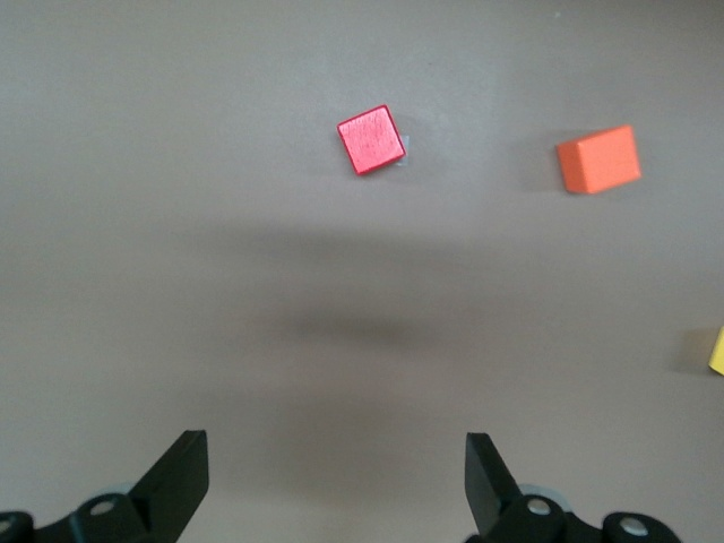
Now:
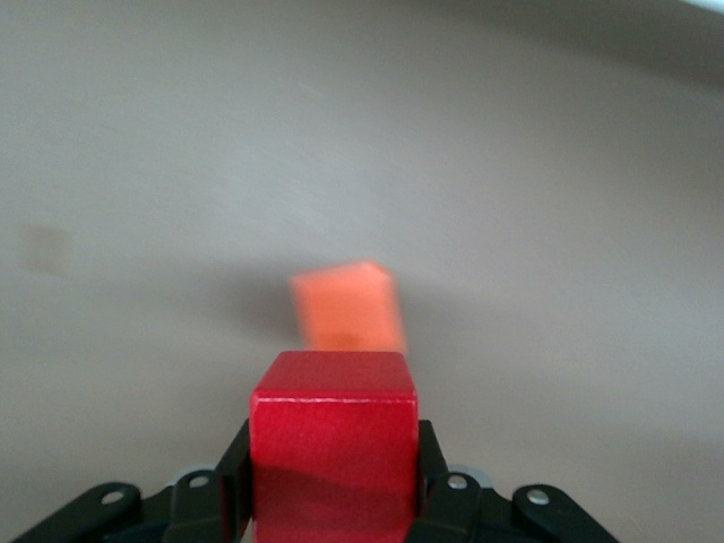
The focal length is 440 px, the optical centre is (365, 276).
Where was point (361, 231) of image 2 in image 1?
[595, 107]
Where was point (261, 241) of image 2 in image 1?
[530, 123]
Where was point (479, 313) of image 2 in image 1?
[678, 154]
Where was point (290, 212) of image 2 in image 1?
[547, 100]
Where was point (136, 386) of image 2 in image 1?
[456, 228]
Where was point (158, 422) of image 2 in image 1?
[470, 249]
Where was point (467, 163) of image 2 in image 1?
[671, 45]
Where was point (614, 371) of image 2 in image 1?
out of view
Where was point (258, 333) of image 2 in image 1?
[530, 185]
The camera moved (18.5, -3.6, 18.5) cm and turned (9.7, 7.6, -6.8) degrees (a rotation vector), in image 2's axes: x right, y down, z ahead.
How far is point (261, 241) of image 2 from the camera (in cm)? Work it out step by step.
In image 1: (530, 123)
Lens distortion: small
With the camera's turn undone = (530, 123) rotated by (-9.7, -7.6, 6.8) degrees = (473, 222)
Disparity in x = 473 − 261 = 212 px
Pixels from centre = 473 − 365 = 108 px
Depth = (focal length × move right − pixels from centre × move ahead) / disparity = (440 × 18.5 − 108 × 18.5) / 212 = (8140 − 1998) / 212 = 6142 / 212 = 29.0 cm
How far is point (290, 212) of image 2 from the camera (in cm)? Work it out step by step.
In image 1: (547, 100)
Lens distortion: small
With the camera's turn undone = (547, 100) rotated by (-9.7, -7.6, 6.8) degrees = (489, 204)
Disparity in x = 489 − 290 = 199 px
Pixels from centre = 489 − 365 = 124 px
Depth = (focal length × move right − pixels from centre × move ahead) / disparity = (440 × 18.5 − 124 × 18.5) / 199 = (8140 − 2294) / 199 = 5846 / 199 = 29.4 cm
